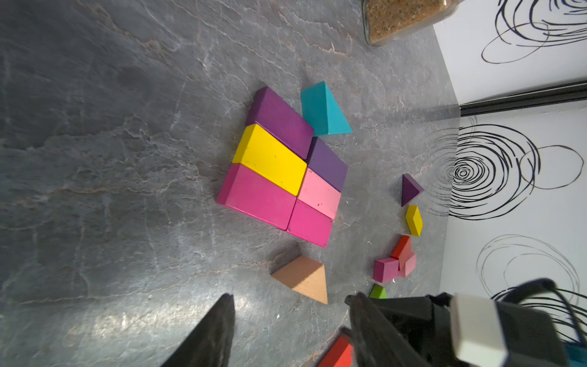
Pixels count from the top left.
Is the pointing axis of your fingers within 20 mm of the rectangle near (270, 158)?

no

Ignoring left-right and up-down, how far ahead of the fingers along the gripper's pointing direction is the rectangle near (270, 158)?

Close to 3.4 in.

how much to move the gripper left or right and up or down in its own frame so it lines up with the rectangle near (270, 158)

Shift 0.6 in left and 1.3 in up.

